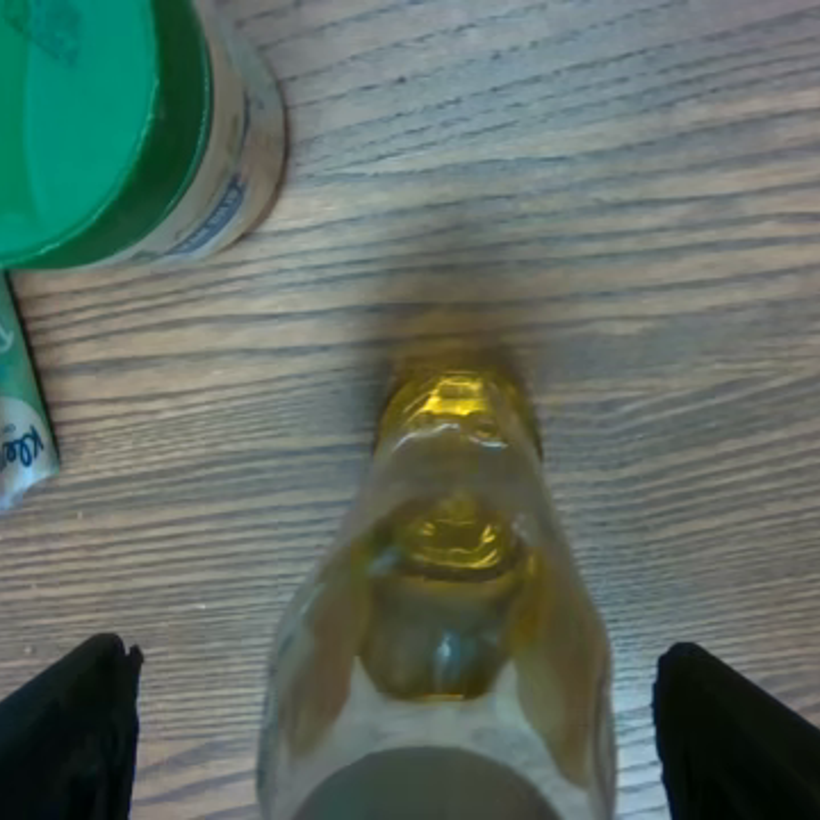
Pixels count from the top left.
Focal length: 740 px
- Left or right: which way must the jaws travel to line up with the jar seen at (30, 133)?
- left
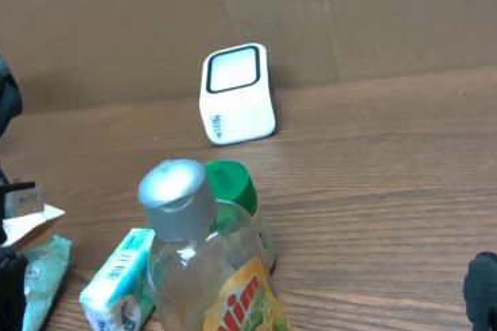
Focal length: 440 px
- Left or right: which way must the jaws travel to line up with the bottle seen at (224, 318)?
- left
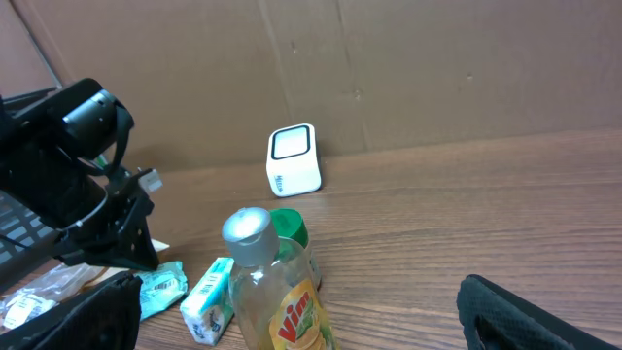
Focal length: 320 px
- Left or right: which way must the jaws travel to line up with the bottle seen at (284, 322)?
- left
